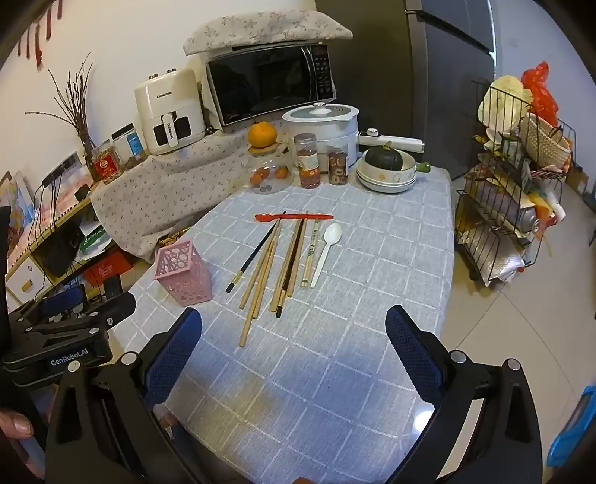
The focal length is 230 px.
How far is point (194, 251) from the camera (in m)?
0.38
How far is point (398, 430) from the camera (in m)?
0.21
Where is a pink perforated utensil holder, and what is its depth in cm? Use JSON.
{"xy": [183, 273], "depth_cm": 34.5}
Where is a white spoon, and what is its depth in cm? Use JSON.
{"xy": [332, 236], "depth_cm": 47.5}
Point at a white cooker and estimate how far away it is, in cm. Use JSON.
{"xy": [334, 123], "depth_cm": 55.2}
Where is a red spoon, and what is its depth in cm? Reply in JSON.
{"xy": [261, 217], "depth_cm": 55.7}
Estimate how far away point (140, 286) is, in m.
0.46
